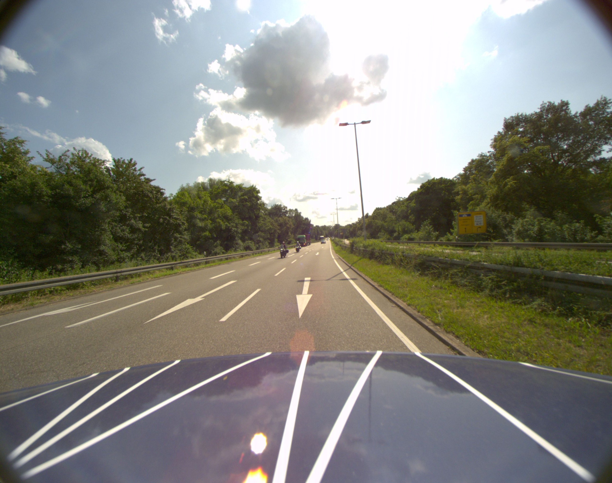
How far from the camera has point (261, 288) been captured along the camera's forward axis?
26.6ft

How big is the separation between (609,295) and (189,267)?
18718mm

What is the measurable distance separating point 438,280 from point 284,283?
5491 mm

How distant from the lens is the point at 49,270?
36.4 ft

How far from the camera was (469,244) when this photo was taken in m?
20.2

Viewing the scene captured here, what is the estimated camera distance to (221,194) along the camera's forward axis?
128 feet

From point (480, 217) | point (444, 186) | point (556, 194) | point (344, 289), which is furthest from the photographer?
point (444, 186)

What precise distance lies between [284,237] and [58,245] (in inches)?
2119

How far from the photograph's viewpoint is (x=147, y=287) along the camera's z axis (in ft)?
33.5

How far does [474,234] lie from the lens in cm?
2150

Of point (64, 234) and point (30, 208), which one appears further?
point (64, 234)

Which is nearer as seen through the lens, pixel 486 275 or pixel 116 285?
pixel 486 275

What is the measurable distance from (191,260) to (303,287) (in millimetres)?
12330

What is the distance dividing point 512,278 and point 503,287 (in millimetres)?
258

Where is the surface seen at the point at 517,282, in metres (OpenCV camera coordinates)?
(4.13, 0.76, 4.22)

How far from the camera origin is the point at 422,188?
62568 mm

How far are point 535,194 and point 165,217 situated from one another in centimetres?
3802

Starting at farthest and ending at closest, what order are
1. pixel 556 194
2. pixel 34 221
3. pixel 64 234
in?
pixel 556 194, pixel 64 234, pixel 34 221

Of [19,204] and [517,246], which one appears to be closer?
[19,204]

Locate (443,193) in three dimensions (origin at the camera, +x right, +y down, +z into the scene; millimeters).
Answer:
(42975, -15702, 67663)

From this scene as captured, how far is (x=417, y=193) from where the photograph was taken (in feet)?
200

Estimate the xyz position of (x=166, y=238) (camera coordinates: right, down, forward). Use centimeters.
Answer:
(-1209, -44, 1849)

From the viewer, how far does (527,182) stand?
23281mm
